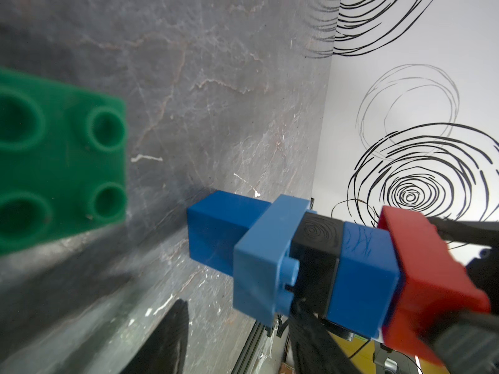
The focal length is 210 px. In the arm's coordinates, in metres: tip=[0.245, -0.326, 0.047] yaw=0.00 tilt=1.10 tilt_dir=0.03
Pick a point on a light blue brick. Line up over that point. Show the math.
Light blue brick: at (264, 259)
Going straight down, the gripper lands at: (237, 307)
Error right in the picture ≈ 0.002 m
Error up in the picture ≈ 0.029 m
Picture right, in the arm's axes = (cos(yaw), sin(yaw)) = (cos(0.00), sin(0.00)) = (1.000, 0.000)
Picture up, in the arm's axes = (-sin(yaw), cos(yaw)) = (0.000, 1.000)
Move = error right · picture right + error up · picture up = 0.002 · (1.000, 0.000) + 0.029 · (0.000, 1.000) = (0.002, 0.029) m
Target = tip + move = (0.245, -0.326) + (0.002, 0.029) = (0.247, -0.297) m
Distance to move = √(0.002² + 0.029²) = 0.029 m
Lined up before moving (within 0.02 m)? 0.029 ≥ 0.02, so no
